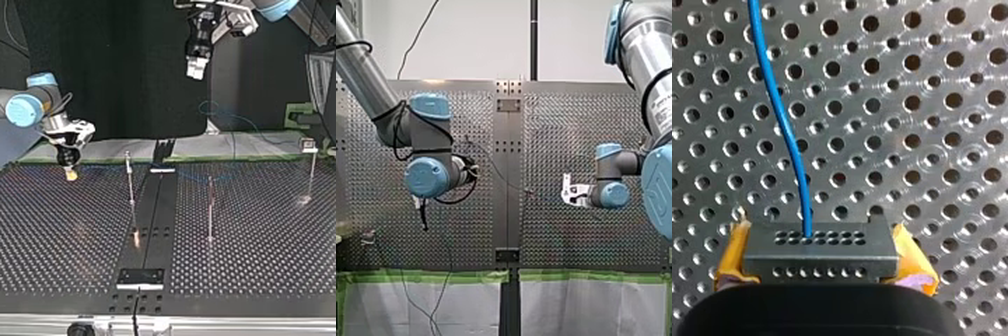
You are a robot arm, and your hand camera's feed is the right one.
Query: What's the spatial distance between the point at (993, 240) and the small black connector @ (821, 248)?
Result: 0.147 metres
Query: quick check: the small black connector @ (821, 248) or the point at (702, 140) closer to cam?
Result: The small black connector @ (821, 248)
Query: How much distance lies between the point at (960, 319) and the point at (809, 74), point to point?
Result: 0.166 metres
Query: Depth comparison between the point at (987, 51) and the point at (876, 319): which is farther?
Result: The point at (987, 51)
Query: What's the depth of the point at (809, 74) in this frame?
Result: 0.221 metres
